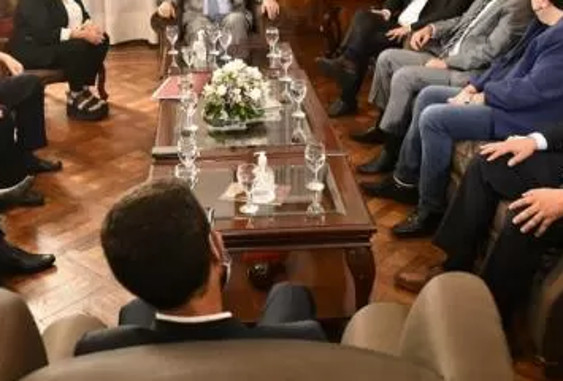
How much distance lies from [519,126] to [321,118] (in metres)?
0.74

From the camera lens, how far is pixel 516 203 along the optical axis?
2378 millimetres

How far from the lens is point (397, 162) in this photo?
3.48 m

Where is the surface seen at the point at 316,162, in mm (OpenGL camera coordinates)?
(108, 88, -2499)

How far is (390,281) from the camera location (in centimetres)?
286

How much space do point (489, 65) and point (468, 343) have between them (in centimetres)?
261

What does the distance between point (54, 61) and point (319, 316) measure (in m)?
2.26

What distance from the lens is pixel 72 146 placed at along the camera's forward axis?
4058 mm

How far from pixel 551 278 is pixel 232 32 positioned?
2.60 metres

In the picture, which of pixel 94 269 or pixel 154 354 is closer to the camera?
pixel 154 354

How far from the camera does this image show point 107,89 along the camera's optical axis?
4972 mm

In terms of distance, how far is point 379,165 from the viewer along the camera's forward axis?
367 cm

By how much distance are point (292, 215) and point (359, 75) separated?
6.99ft

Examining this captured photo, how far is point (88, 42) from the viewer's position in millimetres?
4188

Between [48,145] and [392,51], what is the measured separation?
1841 millimetres

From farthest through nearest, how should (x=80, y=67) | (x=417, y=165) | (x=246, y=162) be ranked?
(x=80, y=67) → (x=417, y=165) → (x=246, y=162)

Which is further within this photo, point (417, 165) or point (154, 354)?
point (417, 165)

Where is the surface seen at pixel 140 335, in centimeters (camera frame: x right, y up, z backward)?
(-23, -24, -130)

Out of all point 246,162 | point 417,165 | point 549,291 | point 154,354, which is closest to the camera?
point 154,354

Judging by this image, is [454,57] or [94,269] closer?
[94,269]

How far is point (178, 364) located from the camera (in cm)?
97

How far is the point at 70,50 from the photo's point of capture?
4.10 meters

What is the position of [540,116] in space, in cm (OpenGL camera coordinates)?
(94, 27, -295)
